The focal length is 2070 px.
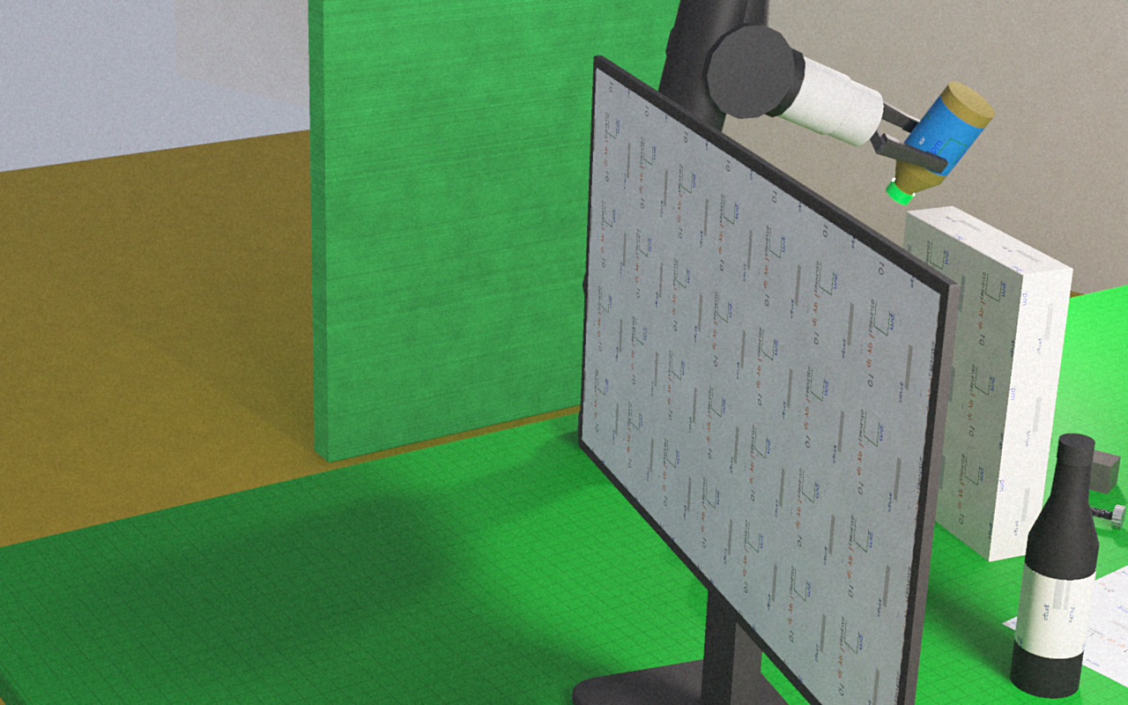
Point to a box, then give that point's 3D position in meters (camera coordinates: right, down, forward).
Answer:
(995,376), at (0.411, 0.023, 1.969)

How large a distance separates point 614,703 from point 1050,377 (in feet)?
1.801

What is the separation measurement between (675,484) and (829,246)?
0.360m

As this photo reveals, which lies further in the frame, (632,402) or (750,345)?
(632,402)

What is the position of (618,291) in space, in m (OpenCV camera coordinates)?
(0.046, -0.052, 1.773)

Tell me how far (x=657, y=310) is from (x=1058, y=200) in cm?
392.6

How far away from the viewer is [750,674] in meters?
1.659

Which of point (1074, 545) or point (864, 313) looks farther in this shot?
point (1074, 545)

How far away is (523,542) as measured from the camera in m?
2.026

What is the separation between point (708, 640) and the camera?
1.691 meters

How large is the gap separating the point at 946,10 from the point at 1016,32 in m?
0.205

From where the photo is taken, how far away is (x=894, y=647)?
137.1 centimetres

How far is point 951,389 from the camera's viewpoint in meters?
2.041

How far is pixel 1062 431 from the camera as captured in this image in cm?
231.9

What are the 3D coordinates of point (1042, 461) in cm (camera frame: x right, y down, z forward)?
(46.3, 10.5, 199.9)

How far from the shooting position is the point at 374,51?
4056mm

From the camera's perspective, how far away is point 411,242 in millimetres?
4252

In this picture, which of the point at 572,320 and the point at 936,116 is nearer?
the point at 936,116
